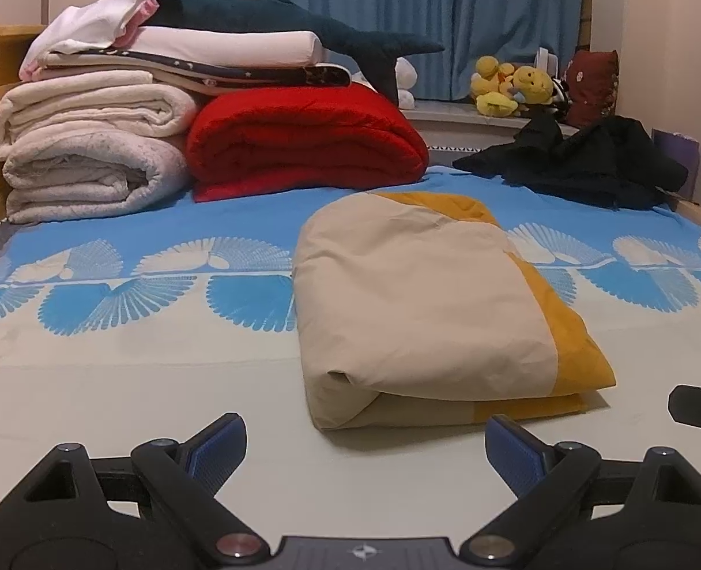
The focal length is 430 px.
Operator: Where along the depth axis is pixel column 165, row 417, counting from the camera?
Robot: Close to 15.4 in.
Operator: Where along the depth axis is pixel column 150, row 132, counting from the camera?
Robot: Close to 37.6 in.
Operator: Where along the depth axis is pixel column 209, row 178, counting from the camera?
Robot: Close to 39.2 in.
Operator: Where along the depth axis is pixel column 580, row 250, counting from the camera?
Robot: Close to 29.7 in.
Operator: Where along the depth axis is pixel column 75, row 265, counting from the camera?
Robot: Close to 27.9 in.
